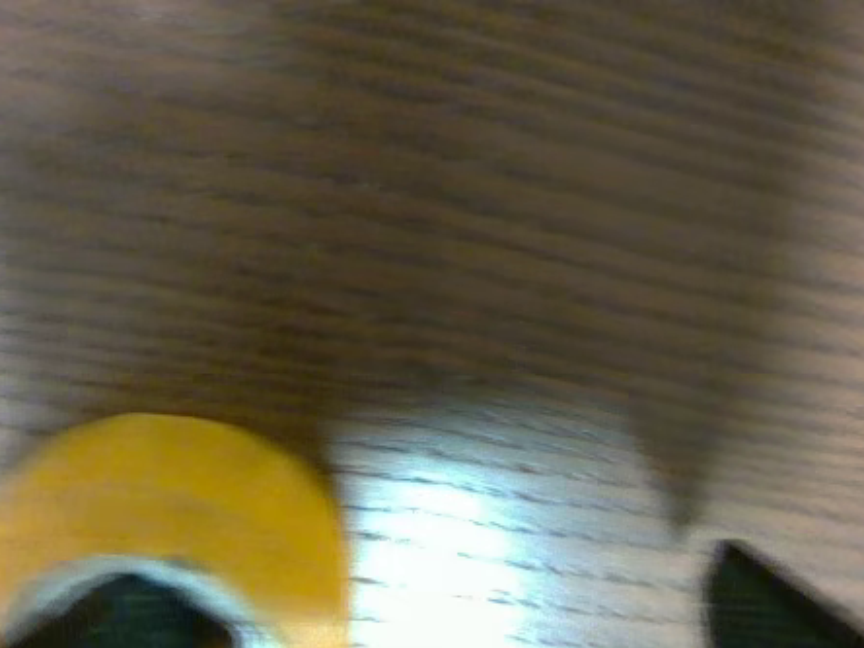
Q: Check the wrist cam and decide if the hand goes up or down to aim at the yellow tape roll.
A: up
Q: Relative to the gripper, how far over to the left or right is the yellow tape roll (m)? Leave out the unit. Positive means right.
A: -0.035
